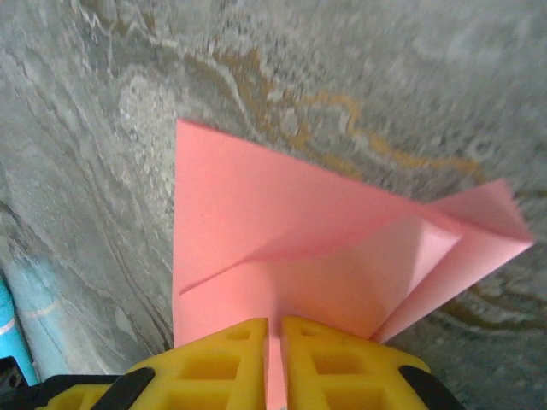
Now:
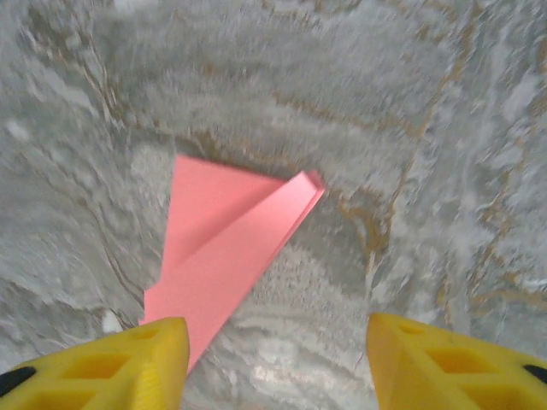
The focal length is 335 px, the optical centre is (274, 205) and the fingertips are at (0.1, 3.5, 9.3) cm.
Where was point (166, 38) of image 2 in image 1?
out of view
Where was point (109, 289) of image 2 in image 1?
[117, 285]
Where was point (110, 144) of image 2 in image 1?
[87, 62]
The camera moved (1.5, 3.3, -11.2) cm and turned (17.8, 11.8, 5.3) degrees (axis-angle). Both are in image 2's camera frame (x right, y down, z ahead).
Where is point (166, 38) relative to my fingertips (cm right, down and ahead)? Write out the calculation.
Match in image 1: out of view, so can't triangulate
Depth ≈ 19.9 cm
Right of the camera = (x - centre x) * depth / focal length = (166 - 274) * 19.9 / 335 = -6.4 cm
Down from the camera = (y - centre y) * depth / focal length = (38 - 205) * 19.9 / 335 = -9.9 cm
From the fingertips = (right, down, depth) - fingertips = (-6.4, -9.9, 19.9) - (0.1, 3.5, 9.3) = (-6.5, -13.4, 10.6) cm
Between the fingers? no
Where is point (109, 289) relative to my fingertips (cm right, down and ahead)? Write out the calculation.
Match in image 1: (117, 285)
Lens distortion: small
Corrected for the turn = (117, 285) rotated by (-17.8, -11.8, -5.3) degrees = (3, 455)
Parallax in y = 455 - 289 = 166 px
Pixels from centre = 455 - 205 = 250 px
Depth = (focal length * move down - pixels from centre * move ahead) / parallax = (335 * 3.3 - 250 * (-11.2)) / 166 = (1105.5 - (-2800)) / 166 = 3905.5 / 166 = 23.5 cm
Right of the camera = (x - centre x) * depth / focal length = (109 - 274) * 23.5 / 335 = -11.6 cm
Down from the camera = (y - centre y) * depth / focal length = (289 - 205) * 23.5 / 335 = 5.9 cm
From the fingertips = (right, down, depth) - fingertips = (-11.6, 5.9, 23.5) - (0.1, 3.5, 9.3) = (-11.7, 2.4, 14.2) cm
Between the fingers? no
